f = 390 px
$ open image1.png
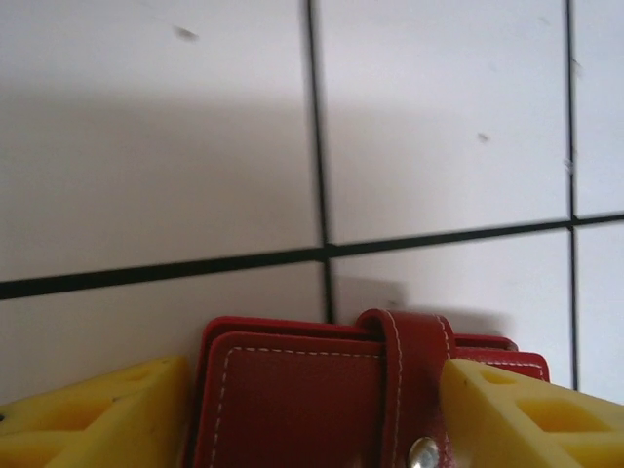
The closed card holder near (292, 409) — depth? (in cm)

8.6 centimetres.

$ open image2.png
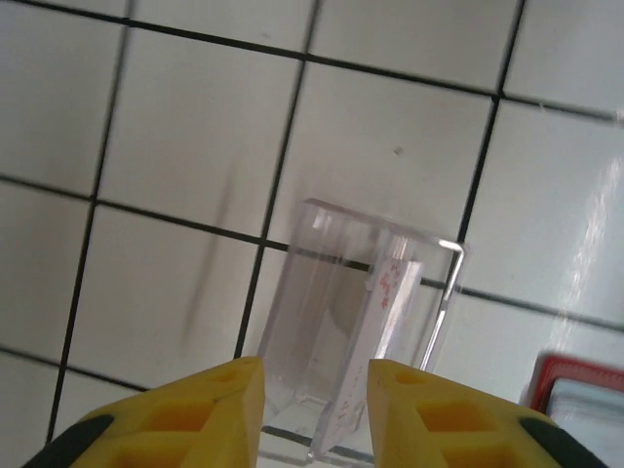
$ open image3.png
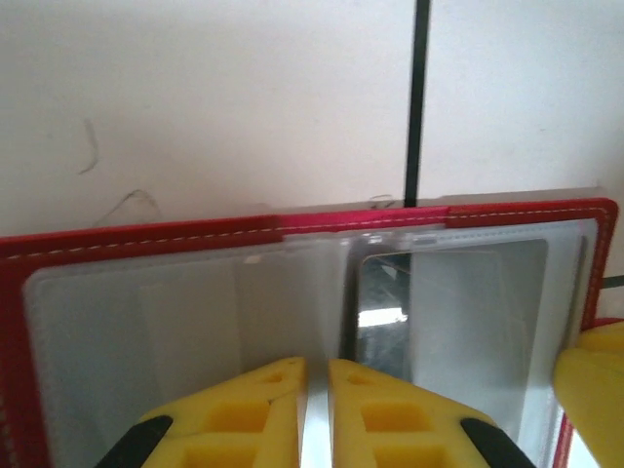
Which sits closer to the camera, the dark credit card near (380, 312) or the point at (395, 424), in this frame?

The point at (395, 424).

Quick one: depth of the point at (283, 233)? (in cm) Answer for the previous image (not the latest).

20.7 centimetres.

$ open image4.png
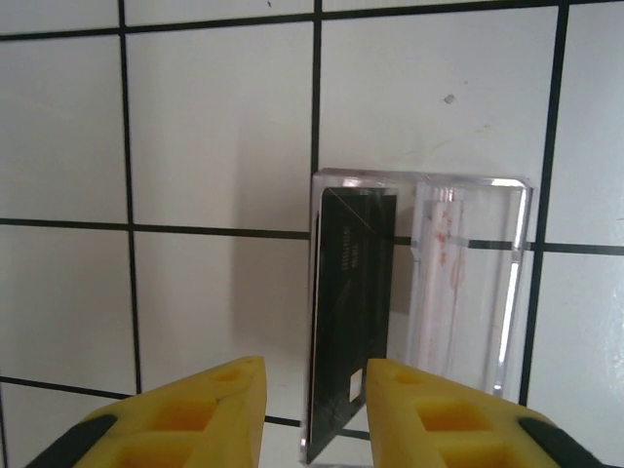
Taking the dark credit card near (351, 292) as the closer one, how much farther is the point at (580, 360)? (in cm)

3.4 centimetres.

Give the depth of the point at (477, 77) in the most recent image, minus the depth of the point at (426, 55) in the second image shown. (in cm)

-3.2 centimetres.

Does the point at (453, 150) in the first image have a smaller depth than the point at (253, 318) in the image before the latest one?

No.

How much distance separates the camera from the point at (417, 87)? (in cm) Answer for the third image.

8.9 centimetres.

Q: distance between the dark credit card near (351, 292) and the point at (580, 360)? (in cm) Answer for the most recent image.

11.6 centimetres.

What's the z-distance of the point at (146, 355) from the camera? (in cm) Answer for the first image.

9.2 centimetres.

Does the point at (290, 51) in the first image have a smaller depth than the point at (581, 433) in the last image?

Yes.

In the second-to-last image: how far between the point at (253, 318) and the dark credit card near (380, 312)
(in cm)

3.3 centimetres.

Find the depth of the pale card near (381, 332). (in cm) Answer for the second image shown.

17.4 centimetres.

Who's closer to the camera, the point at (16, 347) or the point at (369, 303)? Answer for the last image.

The point at (369, 303).

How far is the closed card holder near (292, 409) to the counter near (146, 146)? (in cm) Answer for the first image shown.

6.9 centimetres.

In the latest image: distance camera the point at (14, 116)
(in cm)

21.2 centimetres.

